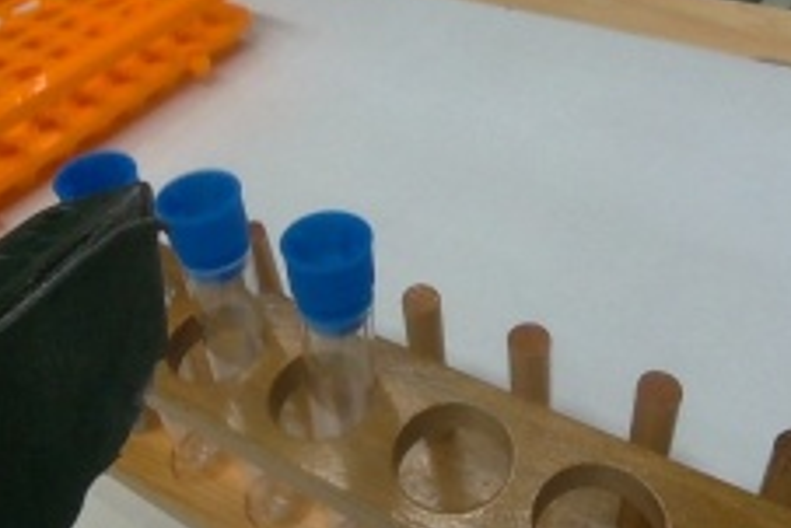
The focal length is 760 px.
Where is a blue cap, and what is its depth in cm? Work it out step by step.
Position in the image: (327, 239)
Endpoints: (327, 211), (327, 333)
Size in the image = 333 − 211 = 122 px
Physical size ≈ 2.2 cm
Depth = focal length × physical size / size in the image = 760 × 2.2 / 122 = 13.7 cm
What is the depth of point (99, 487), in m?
0.238
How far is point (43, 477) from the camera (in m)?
0.065
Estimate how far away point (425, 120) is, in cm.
37.5
